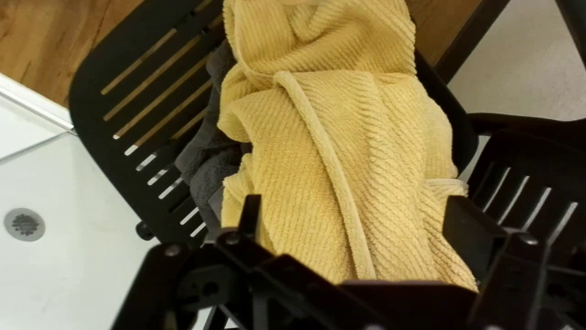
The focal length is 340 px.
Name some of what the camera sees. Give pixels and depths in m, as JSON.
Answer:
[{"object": "grey towel", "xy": [213, 170], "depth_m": 0.447}]

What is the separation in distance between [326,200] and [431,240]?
0.096 meters

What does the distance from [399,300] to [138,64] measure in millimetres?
452

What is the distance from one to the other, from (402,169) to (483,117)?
26.9cm

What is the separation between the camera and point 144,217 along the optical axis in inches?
19.61

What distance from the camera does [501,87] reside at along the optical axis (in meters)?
0.697

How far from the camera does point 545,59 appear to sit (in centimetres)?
63.0

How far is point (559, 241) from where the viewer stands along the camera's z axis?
29.5 cm

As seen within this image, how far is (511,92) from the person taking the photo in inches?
26.12

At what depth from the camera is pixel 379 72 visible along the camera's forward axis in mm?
361

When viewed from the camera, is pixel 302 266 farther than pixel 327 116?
No

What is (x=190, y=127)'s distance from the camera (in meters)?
0.475

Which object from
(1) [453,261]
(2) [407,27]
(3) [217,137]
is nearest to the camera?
(1) [453,261]

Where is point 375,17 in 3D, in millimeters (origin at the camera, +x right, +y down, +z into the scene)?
(86, -156, 351)

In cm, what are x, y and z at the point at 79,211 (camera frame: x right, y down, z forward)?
(-57.6, 12.1, 90.6)

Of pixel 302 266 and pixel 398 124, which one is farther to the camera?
pixel 398 124

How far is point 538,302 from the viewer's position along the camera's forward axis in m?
0.081

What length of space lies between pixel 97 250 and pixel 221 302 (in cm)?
97.0
